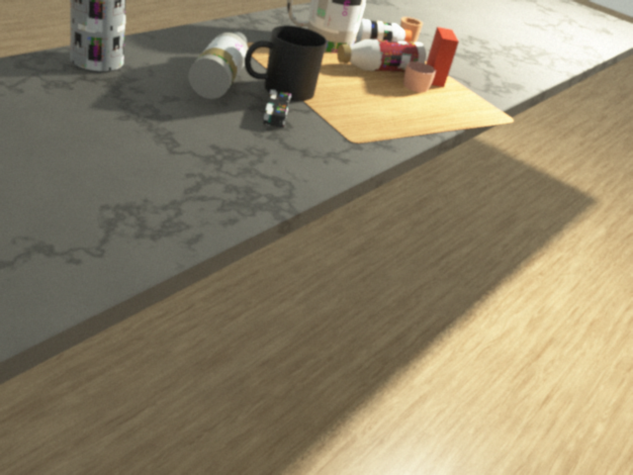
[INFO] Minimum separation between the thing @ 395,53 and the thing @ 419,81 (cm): 1.5
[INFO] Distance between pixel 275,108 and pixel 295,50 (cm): 9.3
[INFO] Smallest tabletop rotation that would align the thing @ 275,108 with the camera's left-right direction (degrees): 87
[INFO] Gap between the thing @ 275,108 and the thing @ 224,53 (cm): 5.4
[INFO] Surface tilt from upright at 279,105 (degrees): 90
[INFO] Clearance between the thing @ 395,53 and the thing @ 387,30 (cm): 4.9
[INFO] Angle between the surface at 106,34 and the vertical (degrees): 0
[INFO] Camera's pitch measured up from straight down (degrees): 56
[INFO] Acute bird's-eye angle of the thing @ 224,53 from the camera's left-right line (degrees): 81
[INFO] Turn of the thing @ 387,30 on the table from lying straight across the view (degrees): 10
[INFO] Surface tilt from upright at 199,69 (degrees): 0
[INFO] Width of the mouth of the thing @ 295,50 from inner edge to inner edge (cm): 7.9
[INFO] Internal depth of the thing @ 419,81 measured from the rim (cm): 3.1
